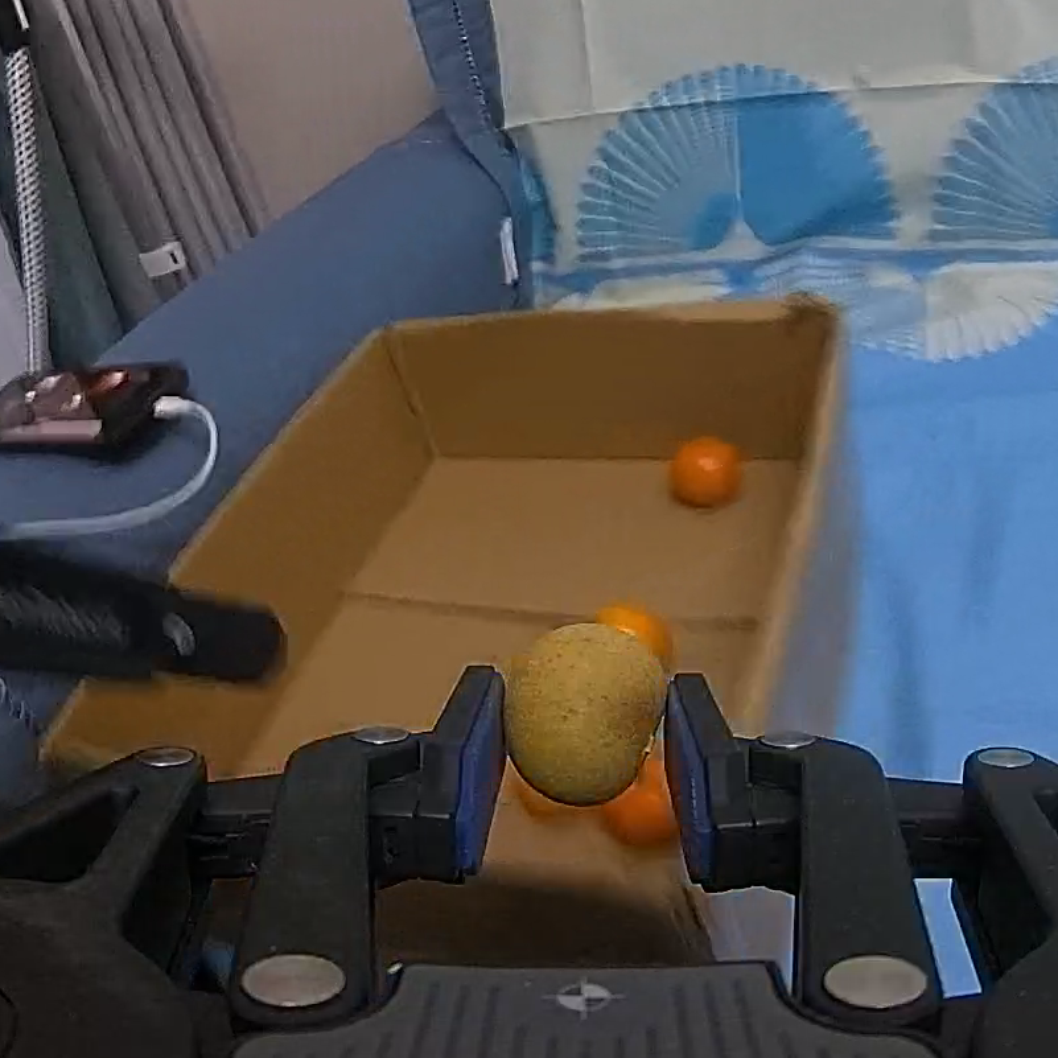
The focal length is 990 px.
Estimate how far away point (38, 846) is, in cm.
7.3
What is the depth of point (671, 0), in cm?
72.2
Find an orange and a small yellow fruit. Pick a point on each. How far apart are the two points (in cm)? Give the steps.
Orange: at (702, 468), depth ≈ 52.8 cm
Small yellow fruit: at (584, 688), depth ≈ 12.9 cm
Difference in the image plane ≈ 6.8 cm
Depth difference = 52.8 − 12.9 = 39.9 cm
Distance = √(difference in the image plane² + depth difference²) = √(6.8² + 39.9²) = 40.5 cm
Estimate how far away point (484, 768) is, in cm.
11.0
